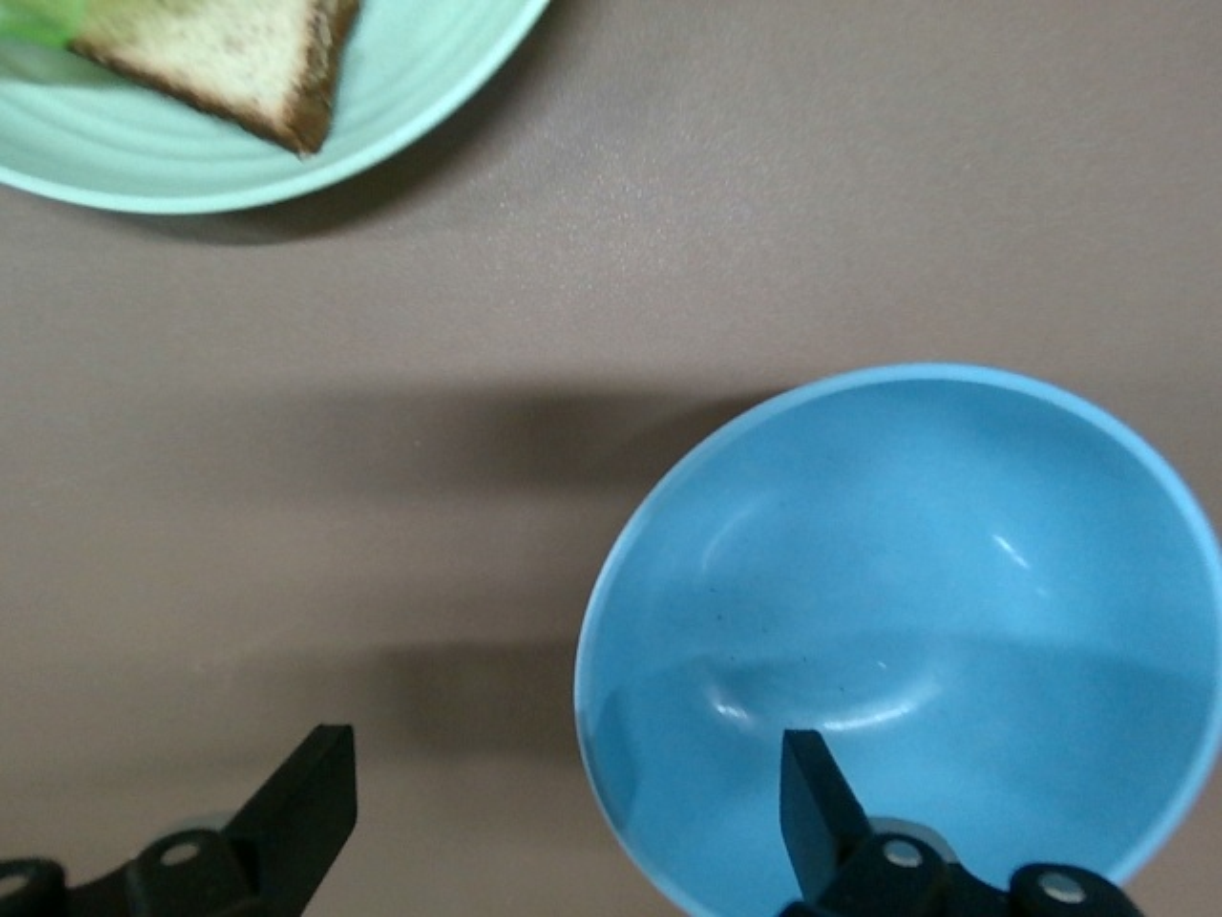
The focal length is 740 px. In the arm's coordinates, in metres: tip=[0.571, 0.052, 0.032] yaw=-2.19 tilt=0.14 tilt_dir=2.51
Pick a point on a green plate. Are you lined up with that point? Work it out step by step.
Green plate: at (90, 138)
Spot straight below the gripper: (580, 654)
Gap right in the image ≈ -0.106 m
Gap up in the image ≈ 0.135 m
Image right, in the arm's axes = (cos(yaw), sin(yaw)) = (cos(-2.19), sin(-2.19)) = (-0.580, -0.814)
Image up, in the arm's axes = (-sin(yaw), cos(yaw)) = (0.814, -0.580)
Move = gap right × image right + gap up × image up = -0.106 × (-0.580, -0.814) + 0.135 × (0.814, -0.580) = (0.171, 0.008) m
Goal = tip + move = (0.571, 0.052) + (0.171, 0.008) = (0.742, 0.060) m
Length of the move = √(0.171² + 0.008²) = 0.171 m
Lined up (within 0.02 m)? 0.171 ≥ 0.02, so no
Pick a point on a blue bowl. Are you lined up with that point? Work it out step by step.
Blue bowl: at (940, 568)
Spot straight below the gripper: (580, 654)
Gap right in the image ≈ 0.093 m
Gap up in the image ≈ 0.028 m
Image right, in the arm's axes = (cos(yaw), sin(yaw)) = (cos(-2.19), sin(-2.19)) = (-0.580, -0.814)
Image up, in the arm's axes = (-sin(yaw), cos(yaw)) = (0.814, -0.580)
Move = gap right × image right + gap up × image up = 0.093 × (-0.580, -0.814) + 0.028 × (0.814, -0.580) = (-0.031, -0.092) m
Goal = tip + move = (0.571, 0.052) + (-0.031, -0.092) = (0.540, -0.040) m
Length of the move = √((-0.031)² + (-0.092)²) = 0.097 m
Lined up (within 0.02 m)? 0.097 ≥ 0.02, so no
